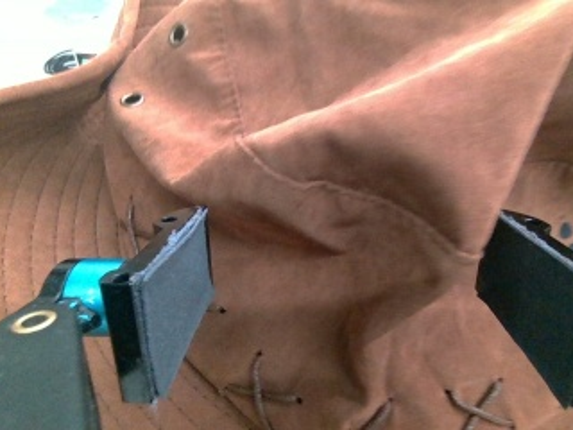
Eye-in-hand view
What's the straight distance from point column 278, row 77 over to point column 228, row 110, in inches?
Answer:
My estimate is 0.7in.
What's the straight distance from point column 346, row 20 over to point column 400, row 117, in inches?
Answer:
My estimate is 1.7in.
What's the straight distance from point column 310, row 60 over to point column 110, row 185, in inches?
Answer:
My estimate is 3.7in.
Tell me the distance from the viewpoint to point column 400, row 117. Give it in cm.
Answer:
That's 8.1cm.
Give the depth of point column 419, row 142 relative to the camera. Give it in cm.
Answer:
I'd say 8.0cm.
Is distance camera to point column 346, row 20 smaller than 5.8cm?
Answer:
No
